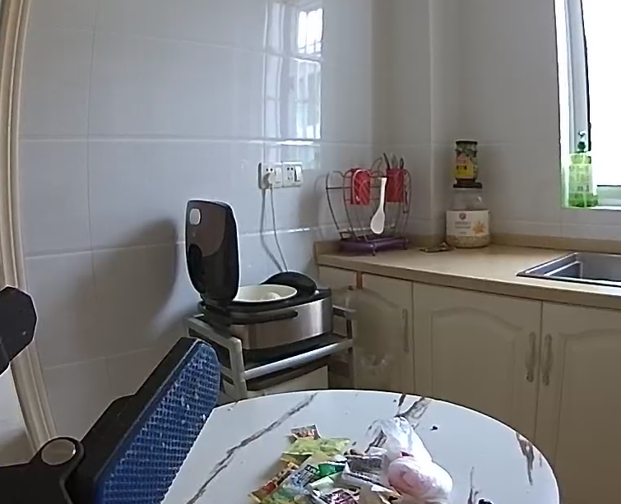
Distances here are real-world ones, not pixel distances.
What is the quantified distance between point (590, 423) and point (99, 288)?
1293mm

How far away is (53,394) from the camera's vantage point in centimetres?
121.9

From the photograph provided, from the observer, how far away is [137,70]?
4.221 feet

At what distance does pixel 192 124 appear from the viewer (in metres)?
1.415

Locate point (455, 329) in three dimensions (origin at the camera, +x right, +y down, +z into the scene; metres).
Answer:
(0.389, 0.216, 1.341)

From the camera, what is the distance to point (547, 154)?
1584mm

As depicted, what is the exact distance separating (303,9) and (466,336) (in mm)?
1188

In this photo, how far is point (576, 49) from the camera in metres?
1.519

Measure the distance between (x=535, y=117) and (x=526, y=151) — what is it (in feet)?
0.409

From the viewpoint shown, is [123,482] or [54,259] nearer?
[123,482]

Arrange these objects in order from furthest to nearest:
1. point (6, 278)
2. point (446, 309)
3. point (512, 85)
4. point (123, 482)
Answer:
point (512, 85), point (446, 309), point (6, 278), point (123, 482)

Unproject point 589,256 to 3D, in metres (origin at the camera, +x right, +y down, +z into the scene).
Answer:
(0.878, 0.027, 1.442)

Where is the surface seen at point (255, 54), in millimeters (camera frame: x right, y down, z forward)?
(-193, -611, 1517)

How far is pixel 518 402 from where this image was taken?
1.208 meters

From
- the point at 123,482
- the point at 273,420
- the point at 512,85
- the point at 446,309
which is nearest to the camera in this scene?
the point at 123,482

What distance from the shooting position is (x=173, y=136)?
138.2cm

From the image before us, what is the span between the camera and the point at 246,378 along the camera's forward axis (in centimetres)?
125.8

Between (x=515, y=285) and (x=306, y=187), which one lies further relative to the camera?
(x=306, y=187)

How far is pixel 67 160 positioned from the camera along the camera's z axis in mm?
1197

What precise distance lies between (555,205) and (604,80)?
492mm

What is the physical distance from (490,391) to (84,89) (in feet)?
4.394

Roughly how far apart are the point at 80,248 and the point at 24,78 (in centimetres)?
45.5

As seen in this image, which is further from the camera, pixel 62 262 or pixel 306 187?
pixel 306 187
